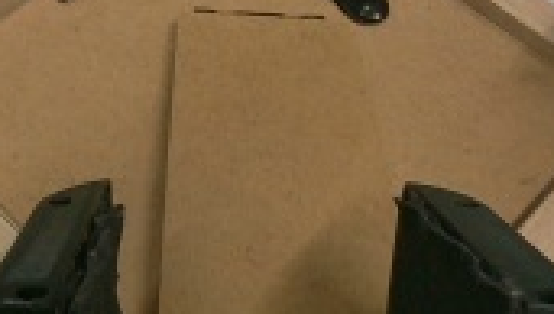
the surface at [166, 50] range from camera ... 14 centimeters.
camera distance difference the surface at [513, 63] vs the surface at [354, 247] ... 4 centimeters.
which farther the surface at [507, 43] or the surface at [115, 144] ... The surface at [507, 43].
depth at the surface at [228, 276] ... 12 centimeters.
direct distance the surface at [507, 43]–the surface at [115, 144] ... 8 centimeters.
